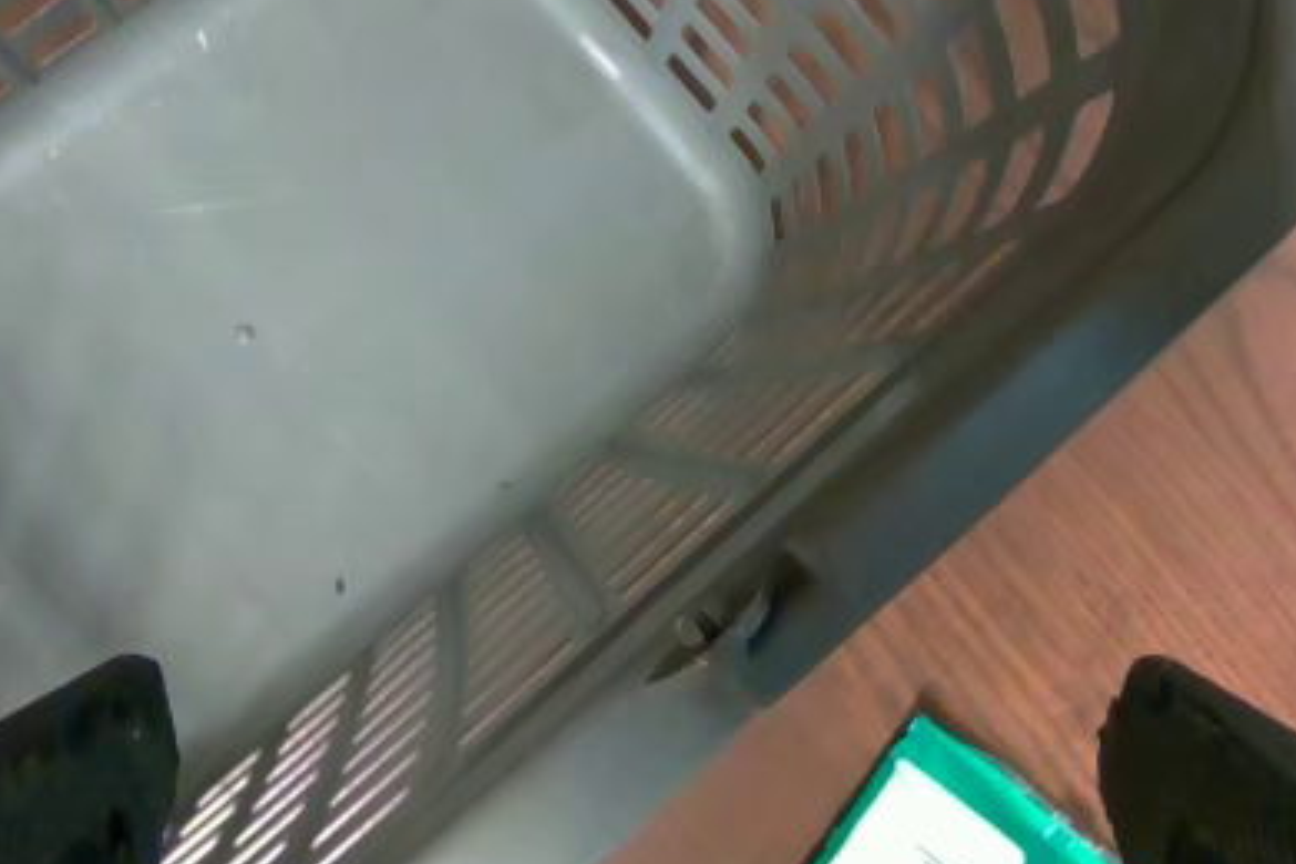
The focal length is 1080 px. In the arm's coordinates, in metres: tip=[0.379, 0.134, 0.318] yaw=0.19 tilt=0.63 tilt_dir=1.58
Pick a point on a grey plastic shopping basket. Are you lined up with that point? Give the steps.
Grey plastic shopping basket: pixel (712, 98)
Where the gripper would land if lowered vertically: (520, 559)
Error right in the image ≈ 0.069 m
Error up in the image ≈ 0.176 m
Image right, in the arm's axes = (cos(yaw), sin(yaw)) = (cos(0.19), sin(0.19)) = (0.982, 0.189)
Image up, in the arm's axes = (-sin(yaw), cos(yaw)) = (-0.189, 0.982)
Move = error right * image right + error up * image up = 0.069 * (0.982, 0.189) + 0.176 * (-0.189, 0.982) = (0.034, 0.186) m
New position = tip + move = (0.379, 0.134) + (0.034, 0.186) = (0.413, 0.320) m
Distance to move = sqrt(0.034^2 + 0.186^2) = 0.189 m
Lined up (within 0.02 m)? 0.189 >= 0.02, so no
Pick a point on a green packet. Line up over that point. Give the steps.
Green packet: pixel (948, 852)
Where the gripper would land if lowered vertically: (520, 559)
Error right in the image ≈ 0.163 m
Error up in the image ≈ -0.109 m
Image right, in the arm's axes = (cos(yaw), sin(yaw)) = (cos(0.19), sin(0.19)) = (0.982, 0.189)
Image up, in the arm's axes = (-sin(yaw), cos(yaw)) = (-0.189, 0.982)
Move = error right * image right + error up * image up = 0.163 * (0.982, 0.189) + (-0.109) * (-0.189, 0.982) = (0.181, -0.076) m
New position = tip + move = (0.379, 0.134) + (0.181, -0.076) = (0.560, 0.058) m
Distance to move = sqrt(0.181^2 + (-0.076)^2) = 0.196 m
Lined up before the move (within 0.02 m)? 0.196 >= 0.02, so no
